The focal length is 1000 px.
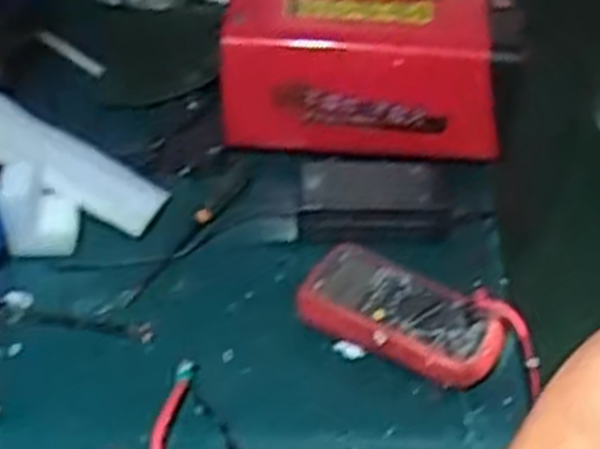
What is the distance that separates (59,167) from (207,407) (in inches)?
11.29

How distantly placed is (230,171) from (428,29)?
25.5 centimetres

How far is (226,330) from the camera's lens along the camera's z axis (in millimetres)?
921

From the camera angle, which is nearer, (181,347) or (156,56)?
(181,347)

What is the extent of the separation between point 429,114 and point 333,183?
0.12 meters

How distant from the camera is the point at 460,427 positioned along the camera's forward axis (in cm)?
83.2

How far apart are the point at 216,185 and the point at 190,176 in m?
0.03

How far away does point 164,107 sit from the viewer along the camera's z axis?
1.14m

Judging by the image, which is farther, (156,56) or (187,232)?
(156,56)

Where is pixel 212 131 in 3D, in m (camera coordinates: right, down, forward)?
(-0.094, -0.101, 1.089)

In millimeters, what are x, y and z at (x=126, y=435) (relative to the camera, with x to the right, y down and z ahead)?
(-142, 173, 838)

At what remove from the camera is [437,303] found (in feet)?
2.91

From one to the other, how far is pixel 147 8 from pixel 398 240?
54.8 centimetres

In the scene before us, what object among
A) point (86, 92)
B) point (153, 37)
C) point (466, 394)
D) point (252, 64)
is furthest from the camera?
point (153, 37)

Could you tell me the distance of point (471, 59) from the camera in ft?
3.26

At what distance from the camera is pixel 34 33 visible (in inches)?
47.31

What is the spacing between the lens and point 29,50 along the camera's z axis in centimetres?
115.6

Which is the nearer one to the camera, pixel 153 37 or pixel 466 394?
pixel 466 394

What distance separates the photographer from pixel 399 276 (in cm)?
90.3

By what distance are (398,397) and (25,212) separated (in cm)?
38.6

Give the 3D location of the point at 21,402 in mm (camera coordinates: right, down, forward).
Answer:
(-229, 147, 851)

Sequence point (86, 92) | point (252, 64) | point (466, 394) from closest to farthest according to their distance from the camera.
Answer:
1. point (466, 394)
2. point (252, 64)
3. point (86, 92)

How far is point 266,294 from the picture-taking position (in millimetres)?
947
